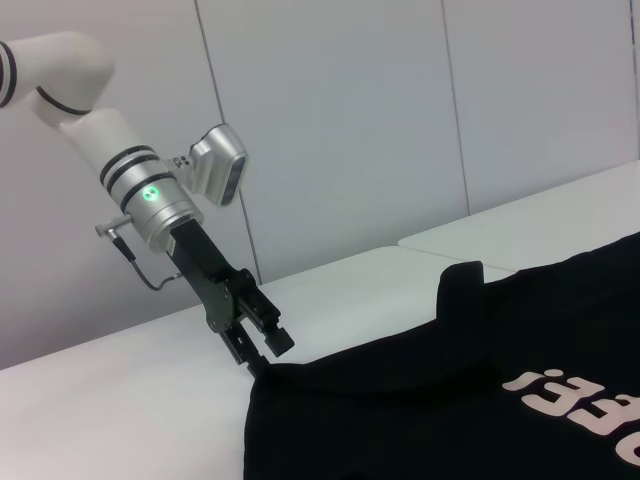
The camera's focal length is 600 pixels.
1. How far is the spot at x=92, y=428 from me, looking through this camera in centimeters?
54 centimetres
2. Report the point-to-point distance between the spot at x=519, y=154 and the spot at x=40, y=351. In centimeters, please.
83 centimetres
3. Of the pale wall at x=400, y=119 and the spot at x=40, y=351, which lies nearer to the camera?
The spot at x=40, y=351
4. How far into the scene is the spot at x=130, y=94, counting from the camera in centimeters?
83 centimetres
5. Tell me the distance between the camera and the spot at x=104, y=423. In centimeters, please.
55 centimetres
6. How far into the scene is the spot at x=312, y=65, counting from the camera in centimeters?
91 centimetres
